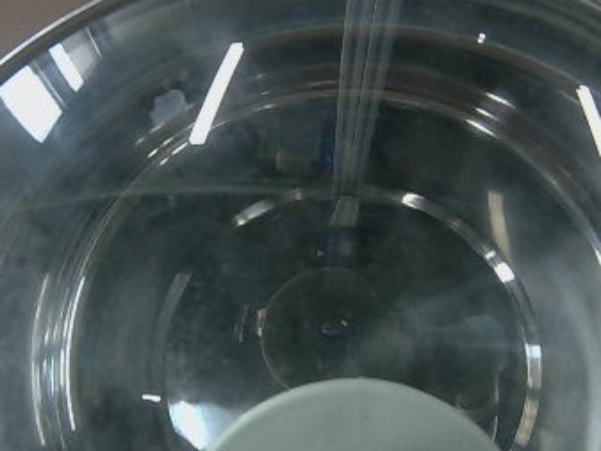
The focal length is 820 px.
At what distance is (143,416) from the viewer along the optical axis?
0.912 ft

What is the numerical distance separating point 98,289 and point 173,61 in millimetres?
85

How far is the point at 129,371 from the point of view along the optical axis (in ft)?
0.901

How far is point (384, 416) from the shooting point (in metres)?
0.154

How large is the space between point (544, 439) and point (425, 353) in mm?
49

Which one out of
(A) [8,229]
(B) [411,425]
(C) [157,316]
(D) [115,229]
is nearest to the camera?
(B) [411,425]

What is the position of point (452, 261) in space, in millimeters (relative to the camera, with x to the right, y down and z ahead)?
(51, 12, 280)

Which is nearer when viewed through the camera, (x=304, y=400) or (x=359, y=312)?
(x=304, y=400)

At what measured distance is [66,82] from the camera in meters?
0.196

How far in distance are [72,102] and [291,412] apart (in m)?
0.098

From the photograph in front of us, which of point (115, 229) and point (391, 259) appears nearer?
point (115, 229)

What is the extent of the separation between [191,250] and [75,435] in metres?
0.070

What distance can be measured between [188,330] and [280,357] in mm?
34

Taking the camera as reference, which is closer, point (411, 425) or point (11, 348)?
point (411, 425)

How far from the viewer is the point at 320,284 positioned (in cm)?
28.7

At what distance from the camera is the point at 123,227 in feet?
0.842

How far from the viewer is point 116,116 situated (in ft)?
0.724

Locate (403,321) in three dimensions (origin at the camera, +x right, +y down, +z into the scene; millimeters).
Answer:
(36, 34, 285)

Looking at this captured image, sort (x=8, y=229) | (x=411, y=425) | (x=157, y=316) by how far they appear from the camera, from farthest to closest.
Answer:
(x=157, y=316) > (x=8, y=229) > (x=411, y=425)

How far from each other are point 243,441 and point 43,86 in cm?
9.6

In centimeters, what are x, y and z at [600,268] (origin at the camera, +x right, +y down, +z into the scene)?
(9.2, 1.3, 25.3)

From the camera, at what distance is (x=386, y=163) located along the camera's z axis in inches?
10.54

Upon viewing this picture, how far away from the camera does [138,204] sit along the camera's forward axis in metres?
0.256
